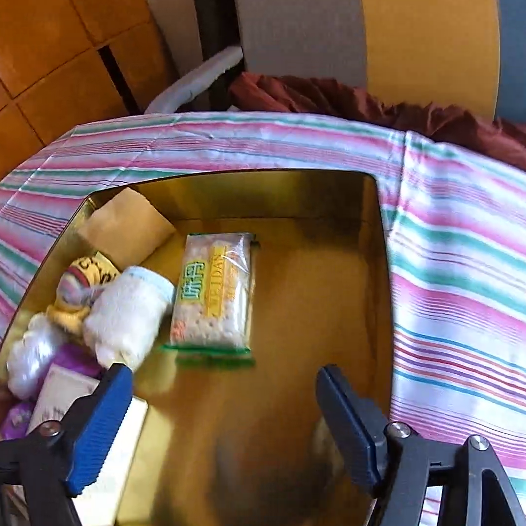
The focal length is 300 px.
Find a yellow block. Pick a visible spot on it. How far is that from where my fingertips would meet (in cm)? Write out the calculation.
Where the fingertips would meet: pixel (225, 369), depth ~ 12.9 cm
Yellow block: pixel (127, 228), depth ~ 24.8 cm
Ahead = object depth - fingertip depth = 24.8 - 12.9 = 11.9 cm
Right of the fingertips ~ -8.3 cm
Down from the fingertips ~ -8.7 cm
Total distance = sqrt(ahead**2 + right**2 + down**2) = sqrt(11.9**2 + (-8.3)**2 + (-8.7)**2) = 16.9 cm
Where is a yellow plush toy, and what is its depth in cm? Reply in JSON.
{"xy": [83, 287], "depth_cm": 21.8}
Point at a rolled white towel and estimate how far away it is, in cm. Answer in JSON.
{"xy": [127, 321], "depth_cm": 19.2}
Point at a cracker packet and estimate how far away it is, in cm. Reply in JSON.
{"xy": [215, 291], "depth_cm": 20.9}
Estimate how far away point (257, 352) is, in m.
0.201
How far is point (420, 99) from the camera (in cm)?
56.1
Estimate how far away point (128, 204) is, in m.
0.244
